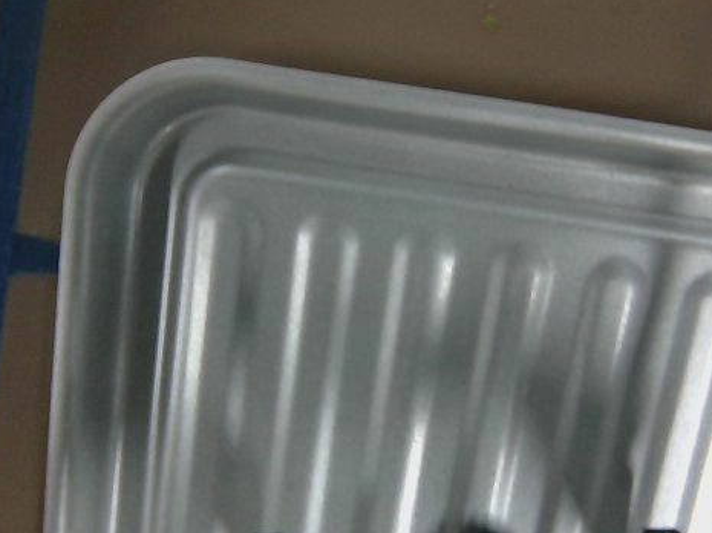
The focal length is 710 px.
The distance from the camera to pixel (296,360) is 15.3 cm.
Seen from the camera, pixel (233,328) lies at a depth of 15.3 cm.
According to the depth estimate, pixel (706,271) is 14.1 cm from the camera.
